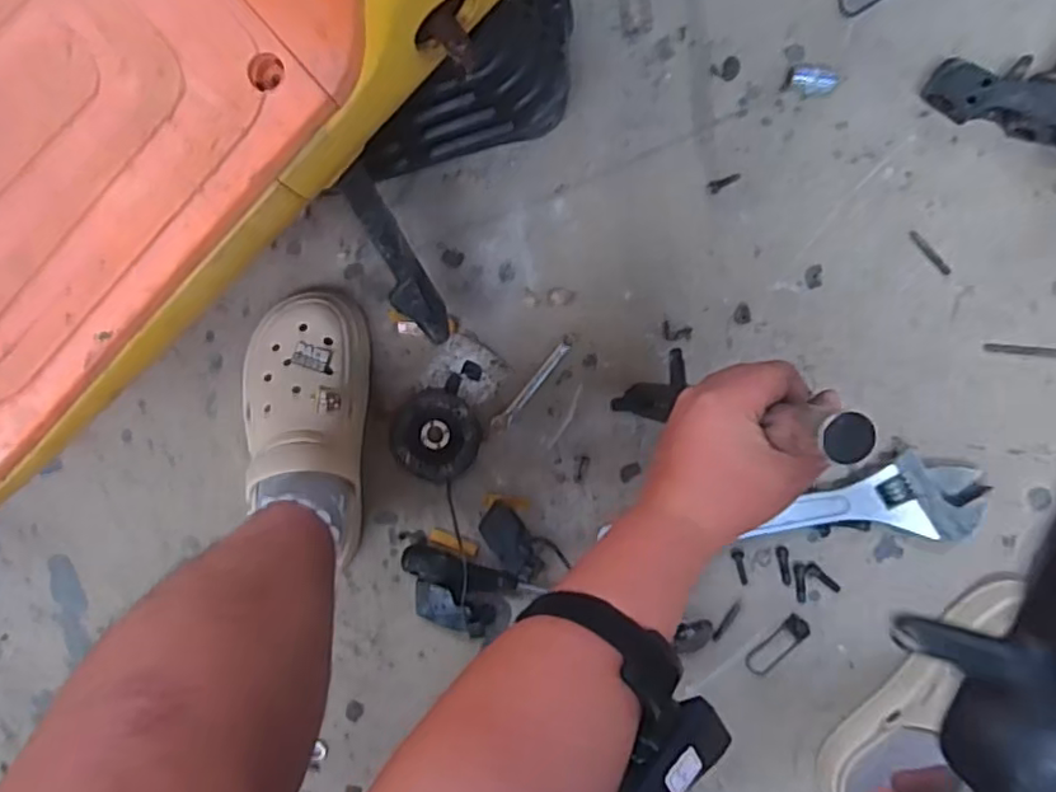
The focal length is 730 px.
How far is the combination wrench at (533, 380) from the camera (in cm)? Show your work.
Edge pixels: (572, 341), (494, 430)
Physical size parallel to the image plane ≈ 11.5 cm
Size in the image = √((572 - 494)² + (430 - 341)²) = 118 px
Depth = focal length · physical size / size in the image = 730 · 11.5 / 118 = 71.1 cm
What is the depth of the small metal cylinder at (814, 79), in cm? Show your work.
Edge pixels: (786, 77), (838, 84)
Physical size parallel to the image plane ≈ 4.7 cm
Size in the image = √((838 - 786)² + (84 - 77)²) = 52 px
Depth = focal length · physical size / size in the image = 730 · 4.7 / 52 = 66.0 cm
